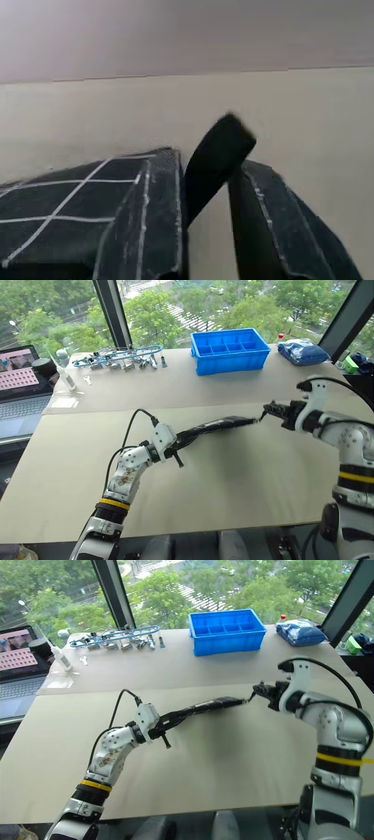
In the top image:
1. Give the depth of the black strap at (x=217, y=155) relative to the camera. A rough figure will do.
9 cm
2. please estimate depth for the spot at (x=71, y=205)
A rough figure will do.
16 cm
3. From where the camera is, is the spot at (x=11, y=44) the more distant one compared to the spot at (x=263, y=223)?
Yes
4. How far does the spot at (x=62, y=55) lie from the point of view of this shot? A rough figure will do.
29 cm
5. What's the camera's distance to the spot at (x=104, y=94)? A rough figure will do.
25 cm
6. Less than 60 cm from the camera: is that where the spot at (x=37, y=115) is?
Yes
